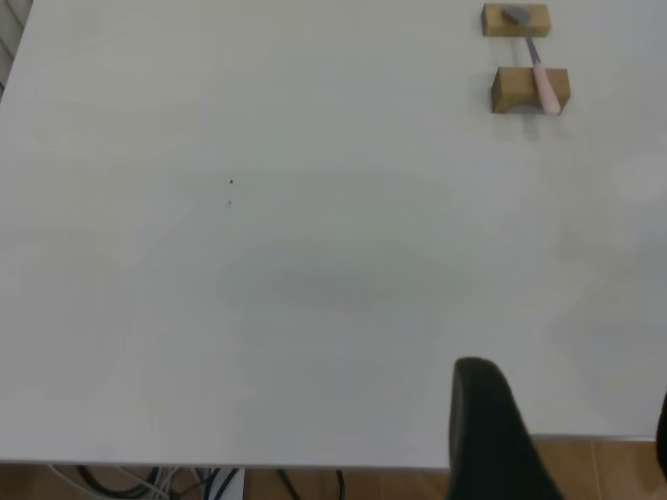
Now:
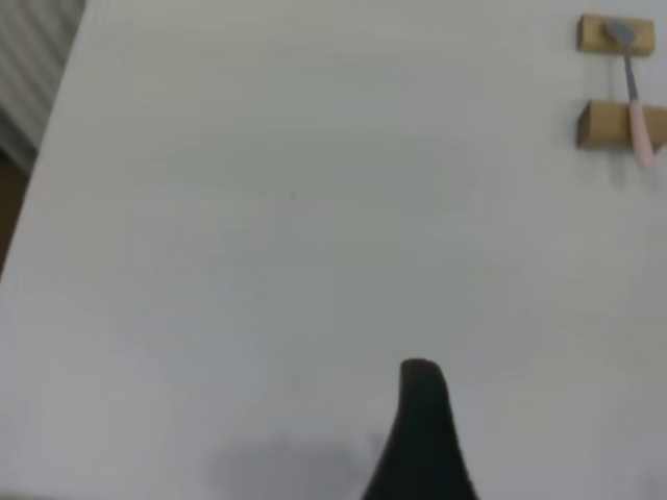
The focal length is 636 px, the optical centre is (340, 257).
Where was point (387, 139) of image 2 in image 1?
[322, 116]
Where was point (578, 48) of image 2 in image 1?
[484, 34]
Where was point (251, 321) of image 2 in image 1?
[205, 283]
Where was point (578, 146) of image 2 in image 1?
[493, 110]
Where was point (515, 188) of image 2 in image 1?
[442, 148]
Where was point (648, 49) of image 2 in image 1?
[545, 28]
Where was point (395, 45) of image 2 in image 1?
[322, 39]
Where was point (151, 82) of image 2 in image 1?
[95, 82]
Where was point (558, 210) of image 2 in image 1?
[482, 165]
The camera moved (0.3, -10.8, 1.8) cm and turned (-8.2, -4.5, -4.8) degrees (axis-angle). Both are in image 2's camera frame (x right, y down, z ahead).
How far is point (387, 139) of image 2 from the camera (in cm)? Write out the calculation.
Same point in image 1: (322, 116)
Lens distortion: small
With the camera's turn undone = (322, 116) rotated by (8.2, 4.5, 4.8) degrees = (389, 17)
Disparity in y = 17 − 139 = -122 px
Pixels from centre = 17 − 257 = -240 px
Depth = (focal length × move down − pixels from centre × move ahead) ÷ disparity = (636 × (-10.8) − (-240) × 1.8) ÷ (-122) = (-6868.8 − (-432)) ÷ (-122) = -6436.8 ÷ (-122) = 52.8 cm
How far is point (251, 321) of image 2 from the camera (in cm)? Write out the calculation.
Same point in image 1: (205, 283)
Lens distortion: small
With the camera's turn undone = (205, 283) rotated by (8.2, 4.5, 4.8) degrees = (258, 183)
Disparity in y = 183 − 321 = -138 px
Pixels from centre = 183 − 257 = -74 px
Depth = (focal length × move down − pixels from centre × move ahead) ÷ disparity = (636 × (-10.8) − (-74) × 1.8) ÷ (-138) = (-6868.8 − (-133.2)) ÷ (-138) = -6735.6 ÷ (-138) = 48.8 cm
